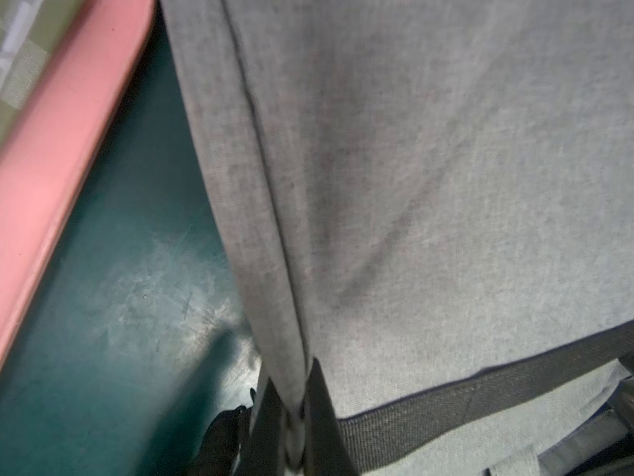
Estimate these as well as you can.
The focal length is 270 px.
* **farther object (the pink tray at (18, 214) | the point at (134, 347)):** The point at (134, 347).
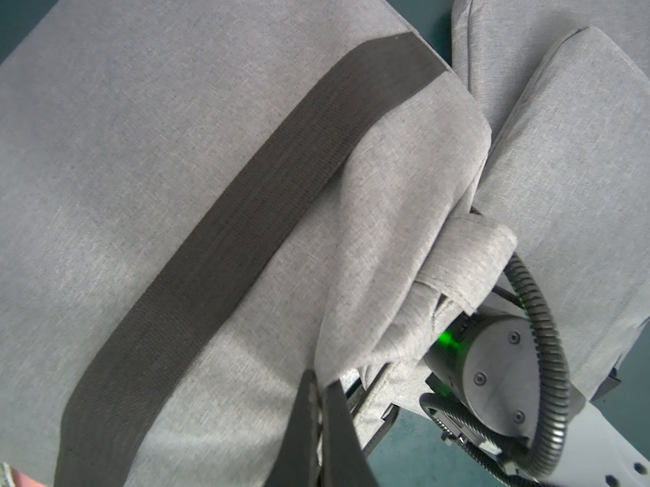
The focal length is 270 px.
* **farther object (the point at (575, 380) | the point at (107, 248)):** The point at (575, 380).
